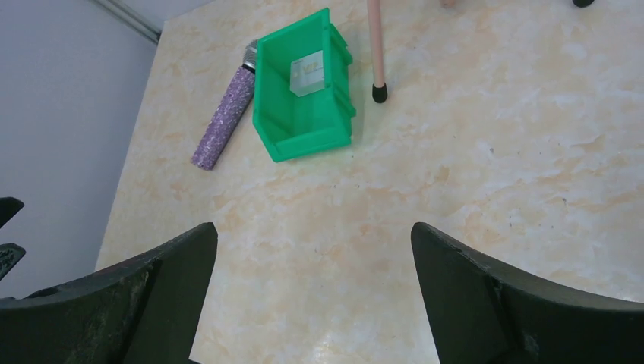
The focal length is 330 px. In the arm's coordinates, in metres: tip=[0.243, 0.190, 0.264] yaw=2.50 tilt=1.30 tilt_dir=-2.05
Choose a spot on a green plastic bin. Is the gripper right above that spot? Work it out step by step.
Green plastic bin: at (302, 124)
Where the gripper would land: (432, 279)
Offset right in the picture ≈ -0.162 m
Offset up in the picture ≈ 0.234 m
Picture right, in the arm's axes = (cos(yaw), sin(yaw)) = (cos(2.50), sin(2.50)) = (-0.801, 0.598)
Picture up, in the arm's axes = (-sin(yaw), cos(yaw)) = (-0.598, -0.801)
Move = offset right * picture right + offset up * picture up = -0.162 * (-0.801, 0.598) + 0.234 * (-0.598, -0.801) = (-0.010, -0.284) m
Target = tip + move = (0.243, 0.190) + (-0.010, -0.284) = (0.233, -0.094) m
Distance to move = sqrt((-0.010)^2 + (-0.284)^2) = 0.284 m
Lined up (within 0.02 m)? 0.284 >= 0.02, so no
